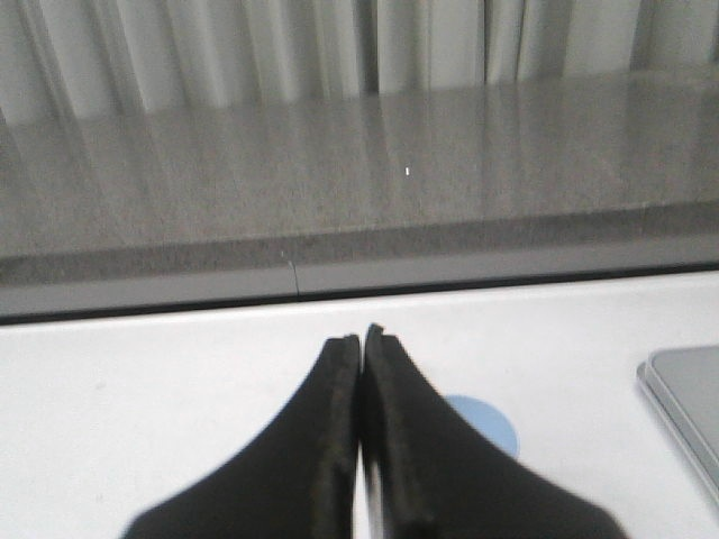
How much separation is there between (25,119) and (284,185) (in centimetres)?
75.3

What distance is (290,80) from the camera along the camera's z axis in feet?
3.623

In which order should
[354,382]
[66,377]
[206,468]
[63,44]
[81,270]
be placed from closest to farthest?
1. [354,382]
2. [206,468]
3. [66,377]
4. [81,270]
5. [63,44]

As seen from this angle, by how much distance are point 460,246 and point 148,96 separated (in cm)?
79.6

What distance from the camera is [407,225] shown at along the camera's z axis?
1.886 feet

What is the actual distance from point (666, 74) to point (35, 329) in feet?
3.642

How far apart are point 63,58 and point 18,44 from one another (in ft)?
0.323

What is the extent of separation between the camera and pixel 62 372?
55.9 cm

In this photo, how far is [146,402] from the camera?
0.512 metres

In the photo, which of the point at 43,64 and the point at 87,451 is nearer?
the point at 87,451

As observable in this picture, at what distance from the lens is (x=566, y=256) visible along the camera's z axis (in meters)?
0.602

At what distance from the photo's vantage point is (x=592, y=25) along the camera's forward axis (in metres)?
1.097

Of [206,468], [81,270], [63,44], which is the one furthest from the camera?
[63,44]

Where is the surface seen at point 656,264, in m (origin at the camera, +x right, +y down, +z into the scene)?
(0.326, 0.022, 0.611)

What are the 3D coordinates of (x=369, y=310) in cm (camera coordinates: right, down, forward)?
(1.0, 7.3, 60.6)

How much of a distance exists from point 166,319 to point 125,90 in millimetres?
702

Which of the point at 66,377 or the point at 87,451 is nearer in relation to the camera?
the point at 87,451

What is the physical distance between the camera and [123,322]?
2.047 feet

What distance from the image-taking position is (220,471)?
6.9 centimetres

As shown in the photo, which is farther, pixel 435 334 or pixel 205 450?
pixel 435 334

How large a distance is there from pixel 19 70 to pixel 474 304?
3.361 ft

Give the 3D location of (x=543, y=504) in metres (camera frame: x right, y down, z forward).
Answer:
(0.020, 0.029, 0.061)

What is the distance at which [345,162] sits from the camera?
2.490 feet
